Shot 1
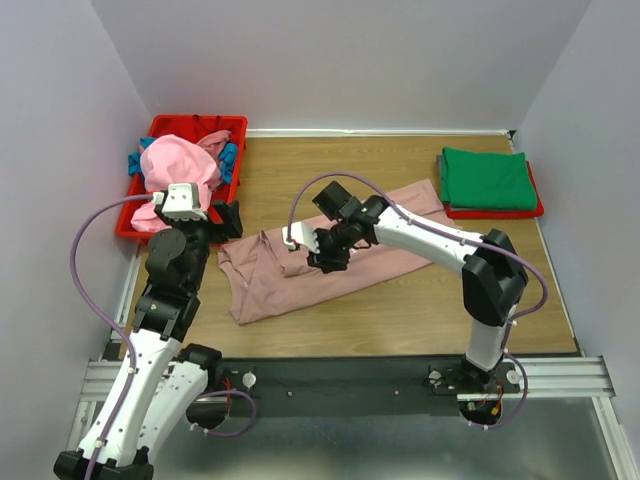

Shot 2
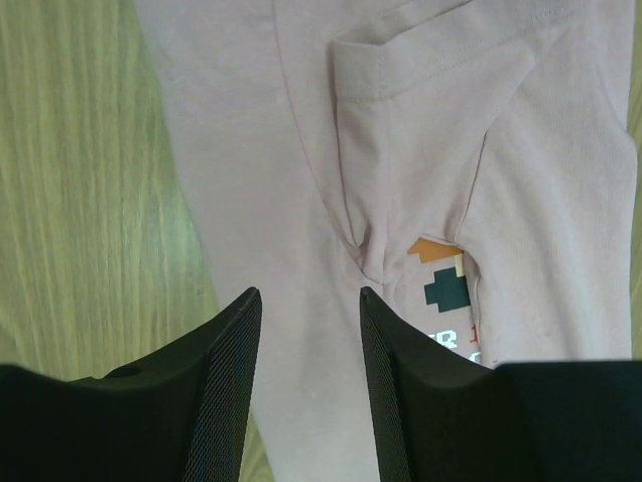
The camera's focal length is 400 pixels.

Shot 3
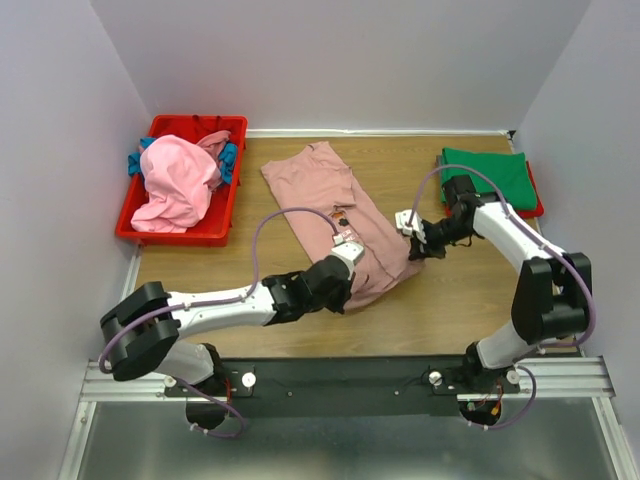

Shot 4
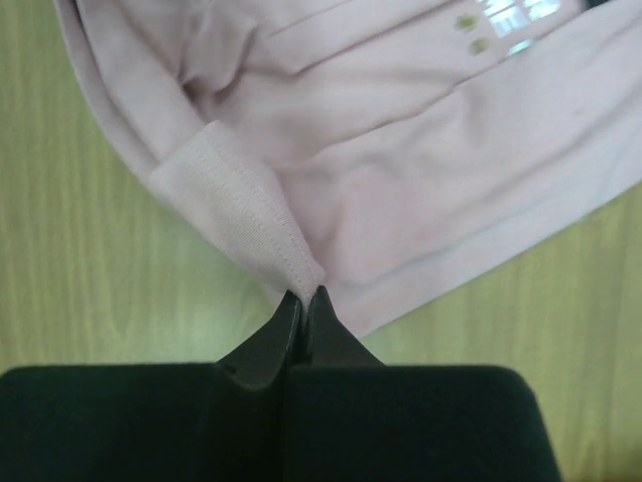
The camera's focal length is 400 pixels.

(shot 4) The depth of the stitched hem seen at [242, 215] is 0.14 meters.
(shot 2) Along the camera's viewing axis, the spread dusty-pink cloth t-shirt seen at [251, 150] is 0.21 meters out.
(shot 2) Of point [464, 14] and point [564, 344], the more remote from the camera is point [564, 344].
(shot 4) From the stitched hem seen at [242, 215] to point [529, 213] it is 0.17 meters.
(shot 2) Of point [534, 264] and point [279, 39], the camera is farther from point [534, 264].
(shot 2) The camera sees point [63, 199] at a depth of 0.22 meters.
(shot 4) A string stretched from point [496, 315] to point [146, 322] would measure 0.20 meters.
